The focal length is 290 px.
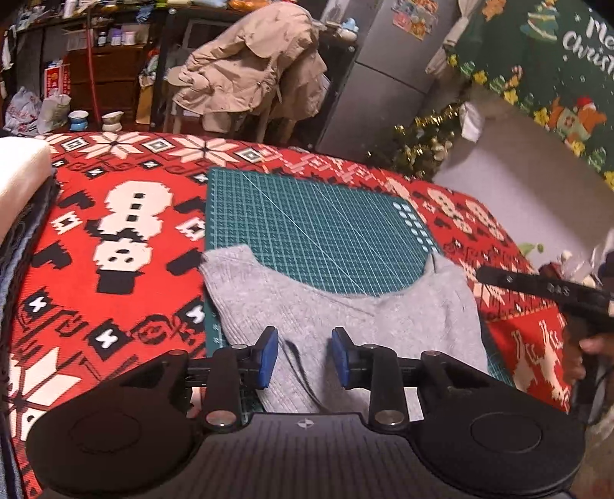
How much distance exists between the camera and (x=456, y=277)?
0.274 meters

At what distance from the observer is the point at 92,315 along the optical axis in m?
0.154

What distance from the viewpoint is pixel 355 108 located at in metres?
1.385

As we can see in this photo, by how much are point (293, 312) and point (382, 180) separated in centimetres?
35.1

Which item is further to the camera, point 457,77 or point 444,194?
point 457,77

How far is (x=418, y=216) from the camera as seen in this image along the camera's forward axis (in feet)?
1.312

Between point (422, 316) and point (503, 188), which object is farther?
point (503, 188)

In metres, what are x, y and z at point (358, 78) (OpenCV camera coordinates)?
(0.274, -0.999, 1.249)

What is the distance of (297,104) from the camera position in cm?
98.7

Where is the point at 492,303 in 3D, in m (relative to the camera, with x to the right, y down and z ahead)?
(0.249, 0.048, 0.323)

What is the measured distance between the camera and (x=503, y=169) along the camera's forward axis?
102.6cm

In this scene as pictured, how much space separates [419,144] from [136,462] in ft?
5.230

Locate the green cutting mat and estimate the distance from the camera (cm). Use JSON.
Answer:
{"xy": [315, 227], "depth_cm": 29.8}

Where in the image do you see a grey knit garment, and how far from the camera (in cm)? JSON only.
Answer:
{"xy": [345, 319], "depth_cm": 19.1}

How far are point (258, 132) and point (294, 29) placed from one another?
424 mm

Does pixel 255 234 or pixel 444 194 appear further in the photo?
pixel 444 194

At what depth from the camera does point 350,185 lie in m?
0.400

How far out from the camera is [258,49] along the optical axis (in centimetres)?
68.8

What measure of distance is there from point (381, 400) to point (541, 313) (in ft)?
1.580

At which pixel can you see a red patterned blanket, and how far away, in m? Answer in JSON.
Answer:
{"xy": [115, 230], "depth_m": 0.205}
